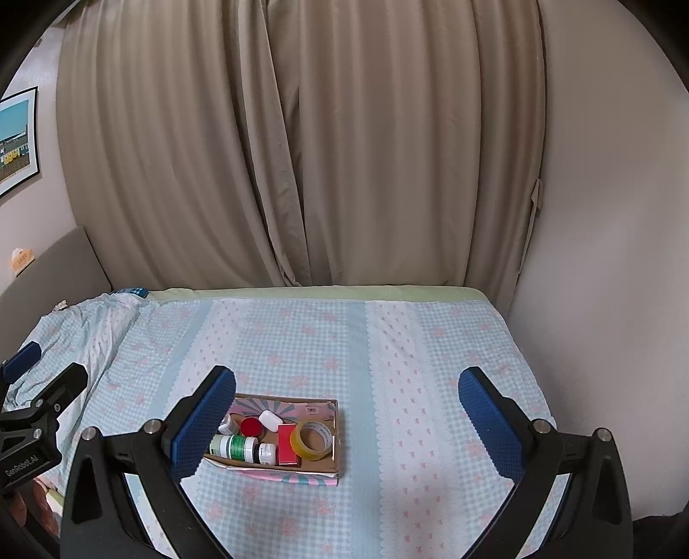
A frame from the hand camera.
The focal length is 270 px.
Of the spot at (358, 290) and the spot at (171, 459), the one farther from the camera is the spot at (358, 290).
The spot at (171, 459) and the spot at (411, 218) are 847 mm apart.
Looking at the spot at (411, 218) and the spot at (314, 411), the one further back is the spot at (411, 218).
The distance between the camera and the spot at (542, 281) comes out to 722 mm.
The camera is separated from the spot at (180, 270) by 929 mm.
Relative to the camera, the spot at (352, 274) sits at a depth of 945 mm.
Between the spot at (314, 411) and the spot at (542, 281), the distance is 826 mm.
